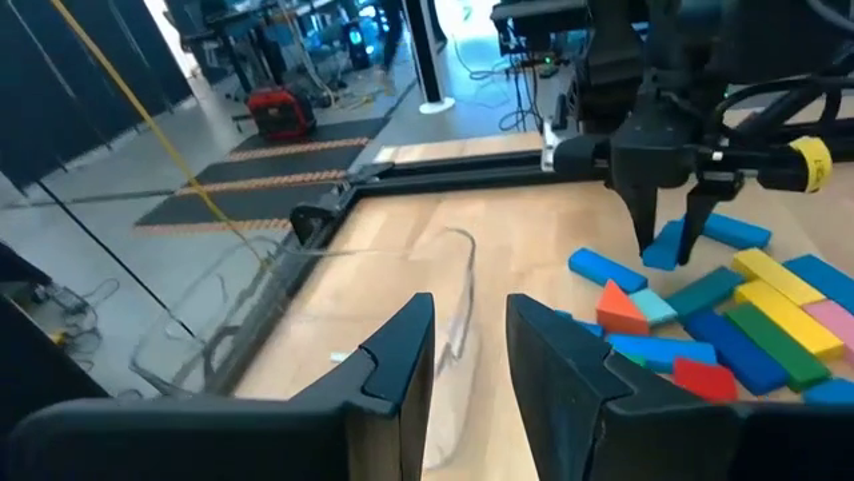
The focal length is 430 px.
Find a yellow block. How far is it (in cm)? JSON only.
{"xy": [754, 265], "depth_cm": 37.5}
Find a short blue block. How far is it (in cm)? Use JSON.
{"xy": [659, 349], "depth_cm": 32.9}
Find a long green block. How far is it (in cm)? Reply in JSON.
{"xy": [802, 365], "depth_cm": 29.4}
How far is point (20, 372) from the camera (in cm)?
113.1
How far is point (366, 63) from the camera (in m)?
5.105
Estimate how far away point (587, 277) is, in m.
0.425
